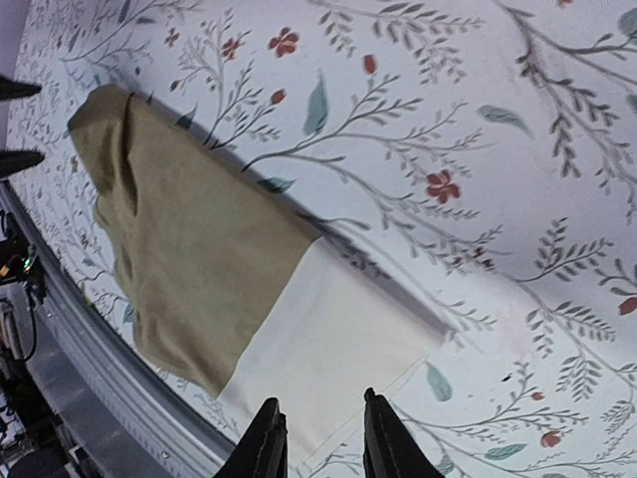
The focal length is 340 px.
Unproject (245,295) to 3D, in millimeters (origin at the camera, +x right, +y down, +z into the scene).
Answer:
(-41, 32, 183)

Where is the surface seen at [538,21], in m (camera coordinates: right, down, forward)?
(0.089, -0.088, 0.099)

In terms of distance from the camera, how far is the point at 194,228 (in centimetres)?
19.2

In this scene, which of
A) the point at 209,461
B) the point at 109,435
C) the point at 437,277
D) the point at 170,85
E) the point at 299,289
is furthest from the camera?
the point at 109,435

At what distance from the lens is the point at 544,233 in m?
0.117

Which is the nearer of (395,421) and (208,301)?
(395,421)

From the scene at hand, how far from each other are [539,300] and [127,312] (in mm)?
303

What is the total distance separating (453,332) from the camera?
143 mm

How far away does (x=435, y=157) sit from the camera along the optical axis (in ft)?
0.434

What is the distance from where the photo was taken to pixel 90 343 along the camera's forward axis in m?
0.332

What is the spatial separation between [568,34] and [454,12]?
0.164ft

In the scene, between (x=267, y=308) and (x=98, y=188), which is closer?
(x=267, y=308)

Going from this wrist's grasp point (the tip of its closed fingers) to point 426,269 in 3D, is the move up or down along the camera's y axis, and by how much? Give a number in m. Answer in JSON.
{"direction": "up", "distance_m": 0.038}

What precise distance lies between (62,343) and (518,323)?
546mm

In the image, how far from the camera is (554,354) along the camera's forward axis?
12.2cm

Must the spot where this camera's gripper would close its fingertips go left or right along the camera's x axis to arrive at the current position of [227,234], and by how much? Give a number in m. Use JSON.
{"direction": "left", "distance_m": 0.052}

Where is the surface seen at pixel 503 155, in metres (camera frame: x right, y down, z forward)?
(0.073, -0.032, 0.120)

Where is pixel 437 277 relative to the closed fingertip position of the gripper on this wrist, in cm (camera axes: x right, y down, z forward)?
(5.0, -3.5, 4.8)

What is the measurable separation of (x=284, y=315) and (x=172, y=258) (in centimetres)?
8.8

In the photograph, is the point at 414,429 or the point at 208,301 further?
the point at 208,301

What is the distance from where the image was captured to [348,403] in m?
0.174

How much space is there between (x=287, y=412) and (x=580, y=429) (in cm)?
17.2

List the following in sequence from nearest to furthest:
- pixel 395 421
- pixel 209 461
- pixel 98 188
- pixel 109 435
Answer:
pixel 395 421 < pixel 98 188 < pixel 209 461 < pixel 109 435

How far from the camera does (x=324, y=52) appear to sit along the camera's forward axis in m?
0.143

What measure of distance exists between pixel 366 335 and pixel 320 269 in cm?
3.9

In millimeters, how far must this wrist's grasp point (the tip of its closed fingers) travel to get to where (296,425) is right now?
124

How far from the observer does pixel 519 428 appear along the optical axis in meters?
0.134
